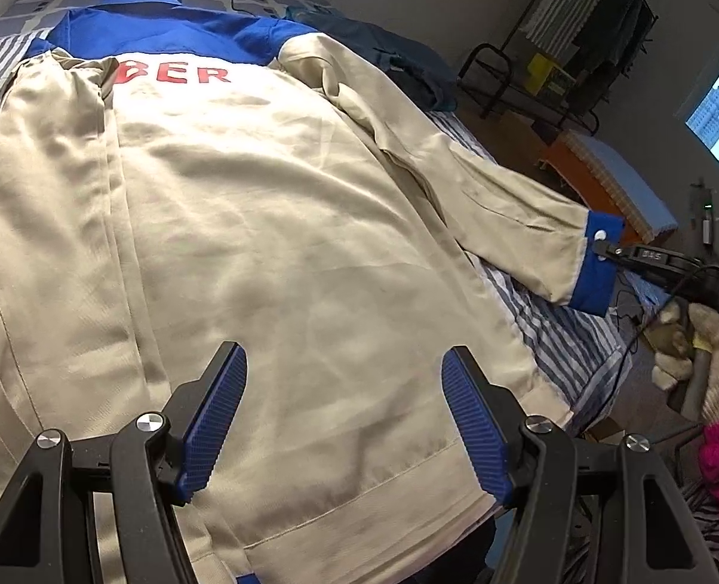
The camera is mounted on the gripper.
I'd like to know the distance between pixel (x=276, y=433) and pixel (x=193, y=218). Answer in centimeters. Estimated: 16.3 cm.
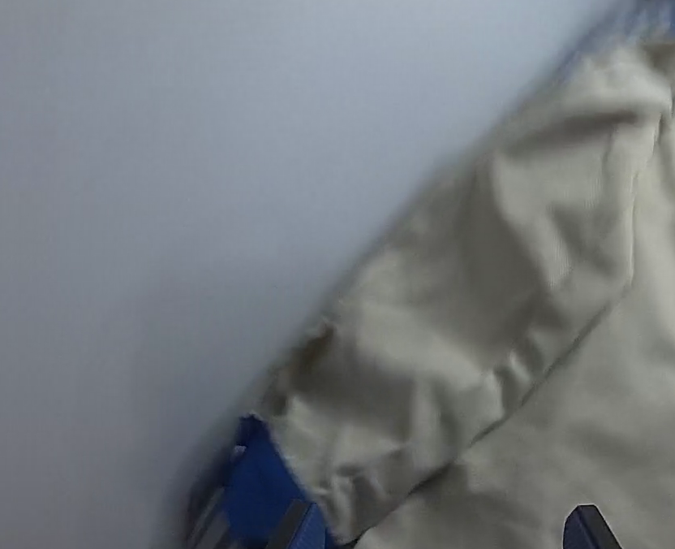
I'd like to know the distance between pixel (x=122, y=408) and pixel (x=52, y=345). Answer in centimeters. Estimated: 6.4 cm.
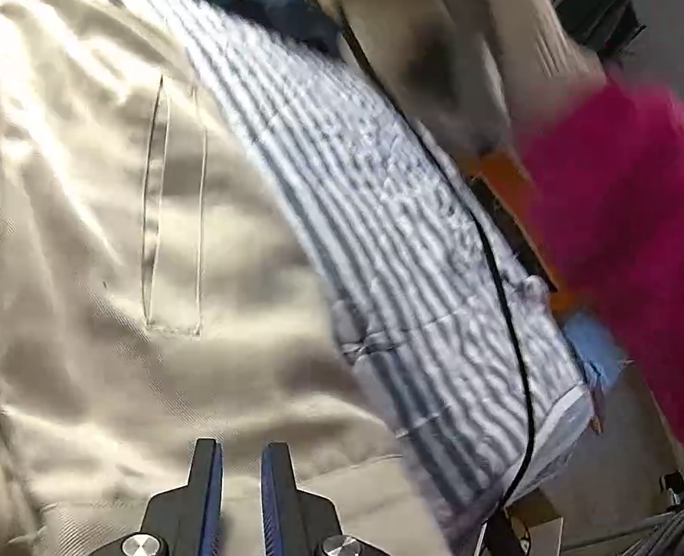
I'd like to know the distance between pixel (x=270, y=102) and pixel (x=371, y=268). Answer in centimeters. Estimated: 17.1 cm.
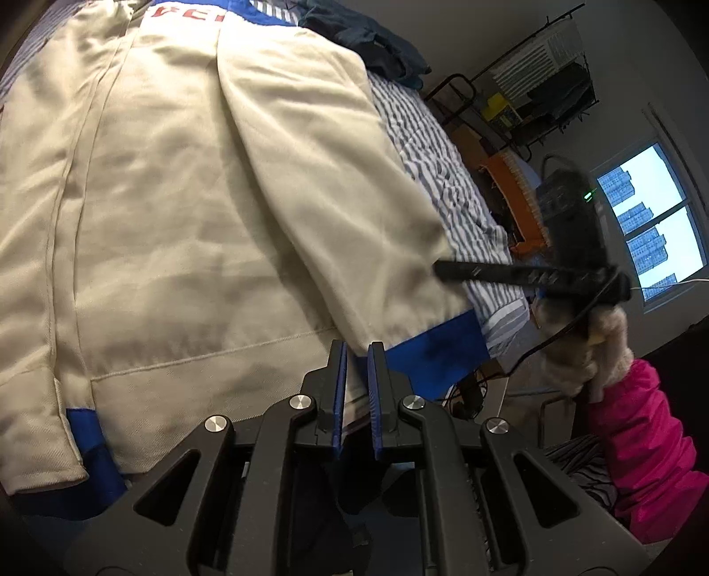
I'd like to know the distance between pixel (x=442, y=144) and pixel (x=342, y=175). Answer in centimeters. Estimated: 33.1 cm.
